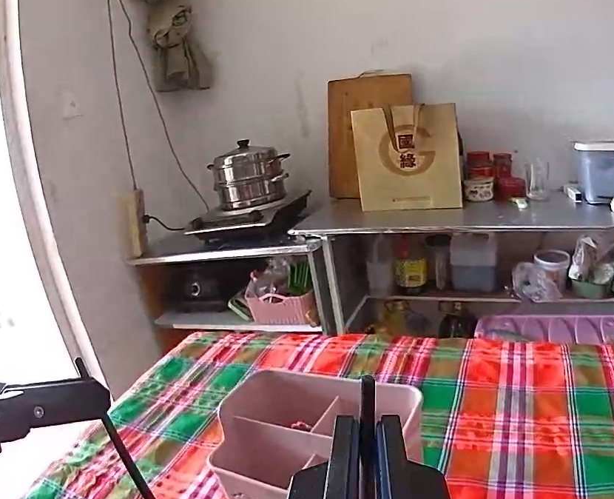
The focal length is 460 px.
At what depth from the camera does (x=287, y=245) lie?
4.301ft

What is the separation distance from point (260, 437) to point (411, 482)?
27.5 centimetres

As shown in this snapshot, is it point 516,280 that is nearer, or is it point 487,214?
point 487,214

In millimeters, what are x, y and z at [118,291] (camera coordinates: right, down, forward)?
(-676, 130, 1530)

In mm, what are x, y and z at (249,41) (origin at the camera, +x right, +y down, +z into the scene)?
(-243, -830, 1678)

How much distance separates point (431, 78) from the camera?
1.479 m

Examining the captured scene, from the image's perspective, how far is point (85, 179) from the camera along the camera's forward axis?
4.591ft

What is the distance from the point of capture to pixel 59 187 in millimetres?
1316

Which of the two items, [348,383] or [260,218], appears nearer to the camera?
[348,383]

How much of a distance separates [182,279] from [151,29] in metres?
1.012

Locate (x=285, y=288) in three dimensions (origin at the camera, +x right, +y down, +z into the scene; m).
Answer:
(-0.066, 0.120, 1.419)

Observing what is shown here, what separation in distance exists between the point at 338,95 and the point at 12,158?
1.140 metres

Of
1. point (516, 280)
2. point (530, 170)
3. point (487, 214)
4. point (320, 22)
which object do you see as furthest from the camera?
point (320, 22)

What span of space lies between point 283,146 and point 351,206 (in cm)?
42.5

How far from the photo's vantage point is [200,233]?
1.465 meters

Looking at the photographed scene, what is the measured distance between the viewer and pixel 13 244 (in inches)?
52.15

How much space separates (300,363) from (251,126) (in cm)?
133.9

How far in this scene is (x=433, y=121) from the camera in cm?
126.6

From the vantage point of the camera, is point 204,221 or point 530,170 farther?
point 204,221

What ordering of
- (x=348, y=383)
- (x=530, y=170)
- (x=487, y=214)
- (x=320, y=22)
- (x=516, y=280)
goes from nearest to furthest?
(x=348, y=383)
(x=487, y=214)
(x=530, y=170)
(x=516, y=280)
(x=320, y=22)

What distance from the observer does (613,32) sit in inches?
45.66

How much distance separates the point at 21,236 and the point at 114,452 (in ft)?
3.594

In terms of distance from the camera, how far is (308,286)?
1.396 m
